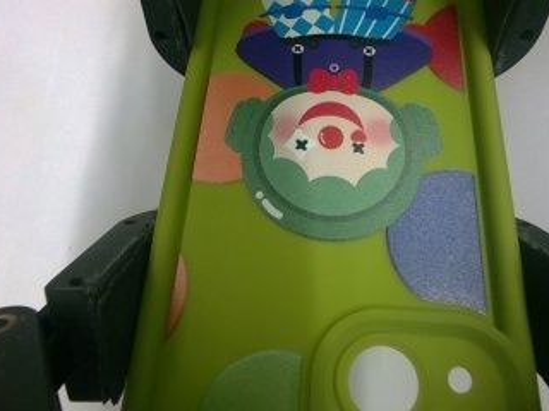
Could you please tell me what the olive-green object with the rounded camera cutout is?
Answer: It is a phone case.
How much distance separates the camera from the case located at (335, 213) in centimetres? Answer in JSON.
Answer: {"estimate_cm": 7.2}
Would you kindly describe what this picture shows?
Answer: A green phone case decorated with an upside-down cartoon clown and colourful round patches is between dark gripper parts, against a plain whitish surface.
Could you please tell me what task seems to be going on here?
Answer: Gripping a phone case
